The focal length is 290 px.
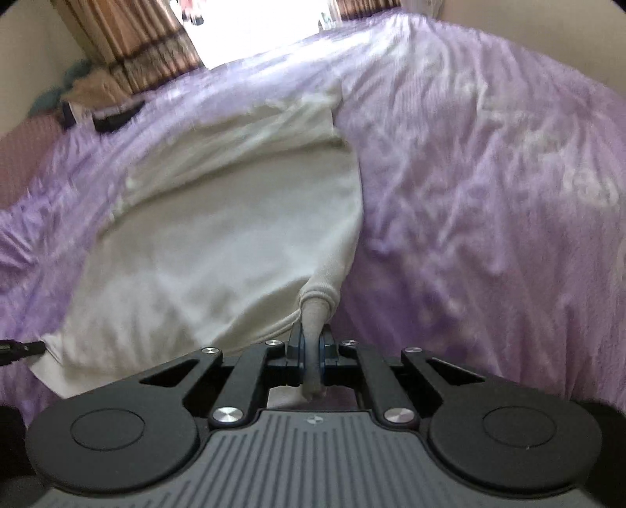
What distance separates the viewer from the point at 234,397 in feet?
0.204

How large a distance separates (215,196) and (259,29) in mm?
2582

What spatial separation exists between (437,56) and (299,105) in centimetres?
35.7

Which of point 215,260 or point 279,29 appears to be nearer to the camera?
point 215,260

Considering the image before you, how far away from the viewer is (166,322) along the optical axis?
256 millimetres

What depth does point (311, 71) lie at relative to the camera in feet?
2.111

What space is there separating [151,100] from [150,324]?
1.466 metres

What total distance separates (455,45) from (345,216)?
2.205 ft

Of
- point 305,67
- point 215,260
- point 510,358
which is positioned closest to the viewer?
point 510,358

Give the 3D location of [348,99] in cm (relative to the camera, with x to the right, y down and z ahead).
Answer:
(4.7, -28.1, 44.6)

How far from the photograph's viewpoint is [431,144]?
0.311 meters

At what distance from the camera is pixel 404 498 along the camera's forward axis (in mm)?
35

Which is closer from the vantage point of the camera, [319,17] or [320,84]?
[320,84]

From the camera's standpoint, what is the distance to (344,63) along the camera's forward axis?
0.624 metres

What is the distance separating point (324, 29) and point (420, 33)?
682 mm

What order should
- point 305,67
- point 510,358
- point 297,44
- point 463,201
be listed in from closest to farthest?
point 510,358
point 463,201
point 305,67
point 297,44

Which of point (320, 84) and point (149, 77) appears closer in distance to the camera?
point (320, 84)

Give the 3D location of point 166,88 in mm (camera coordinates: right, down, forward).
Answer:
(-845, -953, 1219)

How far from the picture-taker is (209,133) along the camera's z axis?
542 mm

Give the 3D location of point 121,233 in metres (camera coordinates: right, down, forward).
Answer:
(-0.347, -0.050, 0.419)

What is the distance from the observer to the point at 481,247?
0.199 meters

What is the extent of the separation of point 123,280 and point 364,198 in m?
0.334

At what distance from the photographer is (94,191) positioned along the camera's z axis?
622 millimetres
